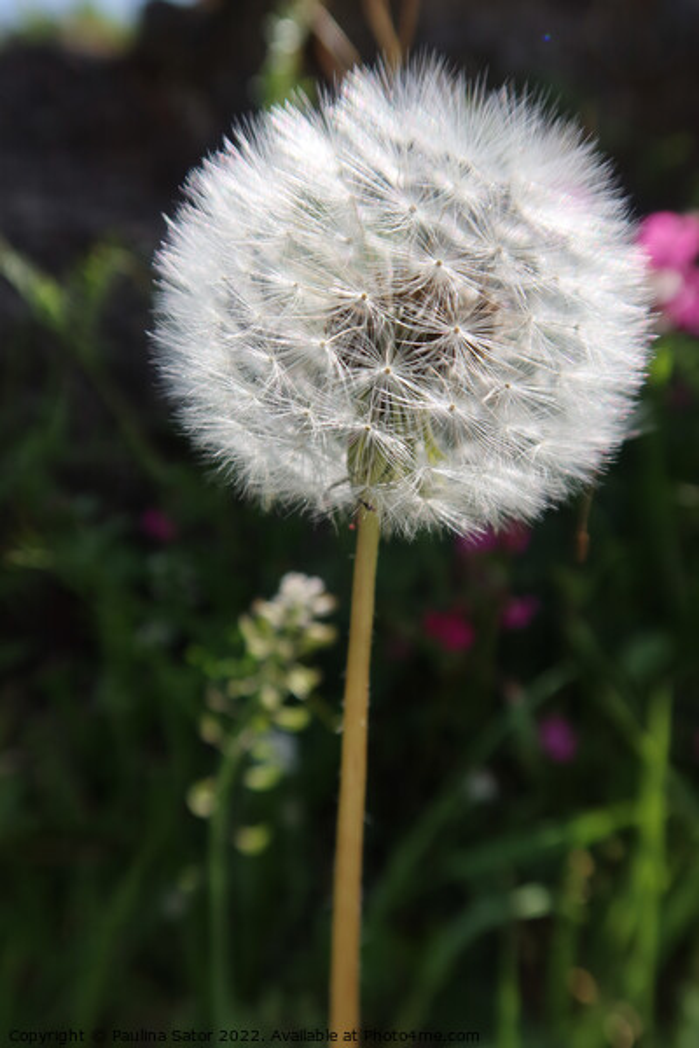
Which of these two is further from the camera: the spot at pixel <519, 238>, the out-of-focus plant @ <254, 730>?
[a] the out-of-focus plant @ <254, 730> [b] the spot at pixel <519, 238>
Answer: a
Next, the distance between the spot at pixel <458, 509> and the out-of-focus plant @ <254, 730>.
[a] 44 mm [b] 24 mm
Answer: a
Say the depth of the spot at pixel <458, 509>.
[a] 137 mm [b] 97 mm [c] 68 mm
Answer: a
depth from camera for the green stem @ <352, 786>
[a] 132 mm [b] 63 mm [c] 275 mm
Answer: a
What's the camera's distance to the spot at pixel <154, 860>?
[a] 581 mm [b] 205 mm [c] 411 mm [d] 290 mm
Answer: b
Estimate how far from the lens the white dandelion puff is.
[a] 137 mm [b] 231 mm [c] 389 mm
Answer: a
